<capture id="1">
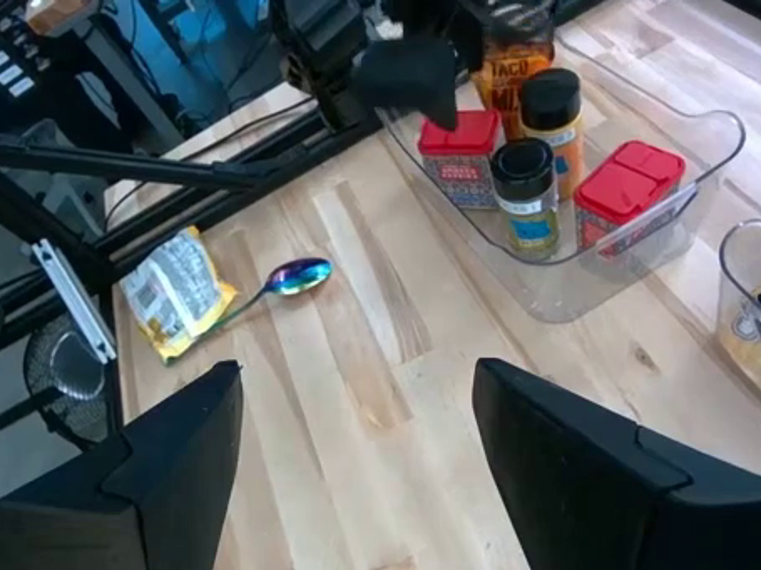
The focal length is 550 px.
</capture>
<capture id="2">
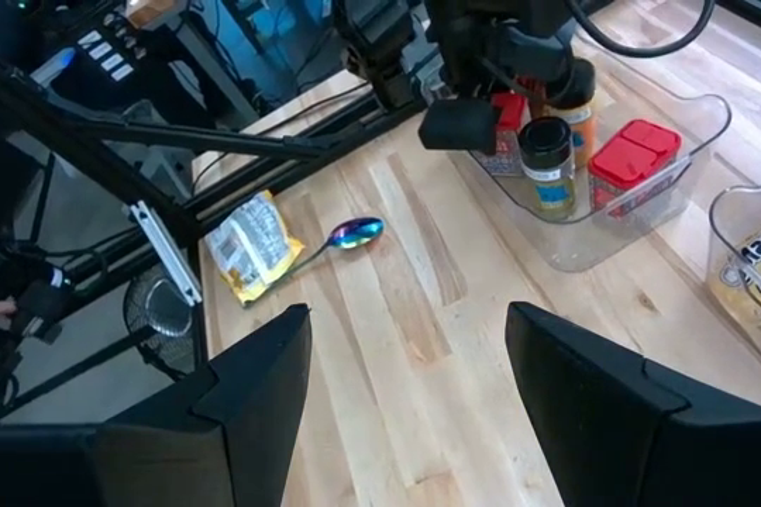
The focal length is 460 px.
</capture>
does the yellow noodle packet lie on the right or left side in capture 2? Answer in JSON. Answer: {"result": "left"}
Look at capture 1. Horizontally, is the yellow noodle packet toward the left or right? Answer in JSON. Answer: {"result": "left"}
